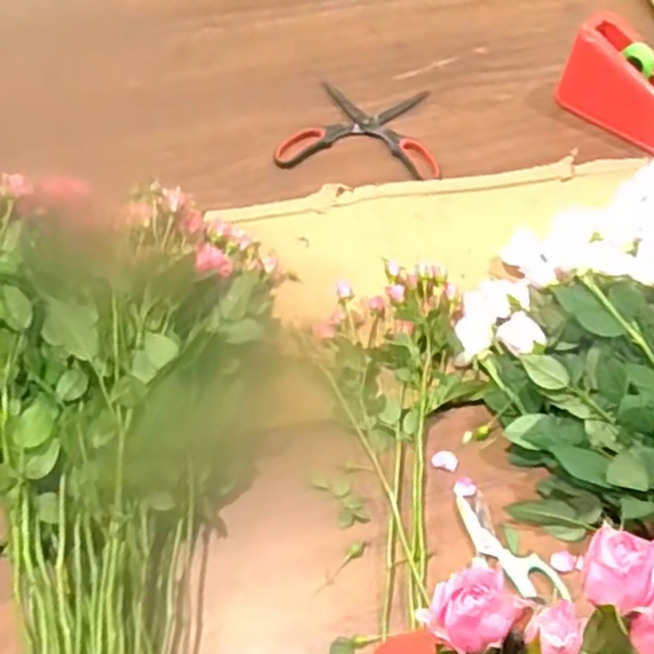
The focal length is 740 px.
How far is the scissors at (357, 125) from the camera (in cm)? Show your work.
Edge pixels: (272, 154), (439, 169)
Physical size across the line of sight ≈ 21.9 cm
Size in pixels = √((439 - 272)² + (169 - 154)²) = 168 px
Depth = focal length · physical size / size in pixels = 740 · 21.9 / 168 = 96.5 cm
